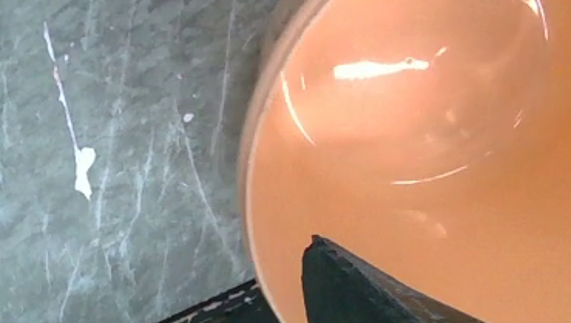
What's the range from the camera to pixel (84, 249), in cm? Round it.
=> 42 cm
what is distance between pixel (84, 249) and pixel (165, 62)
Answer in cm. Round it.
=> 14 cm
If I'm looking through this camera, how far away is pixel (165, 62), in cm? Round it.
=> 44 cm
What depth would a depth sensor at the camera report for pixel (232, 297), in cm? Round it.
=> 50 cm
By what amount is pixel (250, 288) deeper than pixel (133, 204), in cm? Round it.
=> 7 cm
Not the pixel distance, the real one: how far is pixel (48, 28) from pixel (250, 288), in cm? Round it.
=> 24 cm
